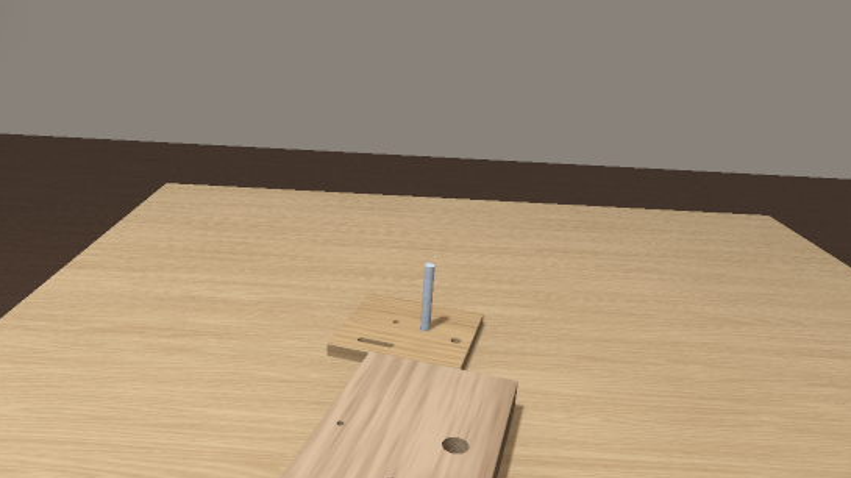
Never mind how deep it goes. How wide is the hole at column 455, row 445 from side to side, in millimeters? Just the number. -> 15
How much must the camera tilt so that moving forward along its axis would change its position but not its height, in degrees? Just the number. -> 20
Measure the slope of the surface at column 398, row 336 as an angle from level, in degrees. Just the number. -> 1
